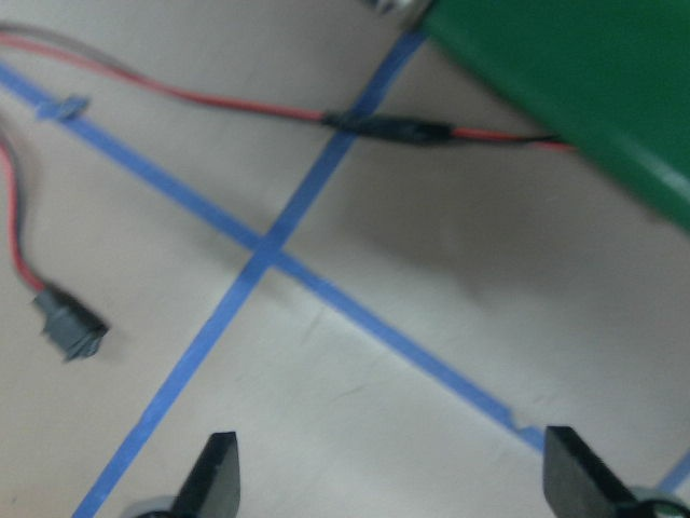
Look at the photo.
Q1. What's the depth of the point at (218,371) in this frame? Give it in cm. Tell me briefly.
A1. That's 24.6 cm.

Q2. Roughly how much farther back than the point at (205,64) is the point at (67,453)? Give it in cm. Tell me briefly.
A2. About 3.8 cm.

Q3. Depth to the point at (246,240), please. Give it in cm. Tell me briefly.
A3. About 23.4 cm.

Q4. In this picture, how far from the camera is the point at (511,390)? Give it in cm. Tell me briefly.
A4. About 23.7 cm from the camera.

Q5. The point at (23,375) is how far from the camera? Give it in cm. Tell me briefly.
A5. Its depth is about 25.5 cm.

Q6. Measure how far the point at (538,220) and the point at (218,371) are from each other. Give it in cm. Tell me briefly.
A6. About 16.7 cm apart.

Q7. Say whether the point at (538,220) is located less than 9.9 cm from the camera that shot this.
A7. nope

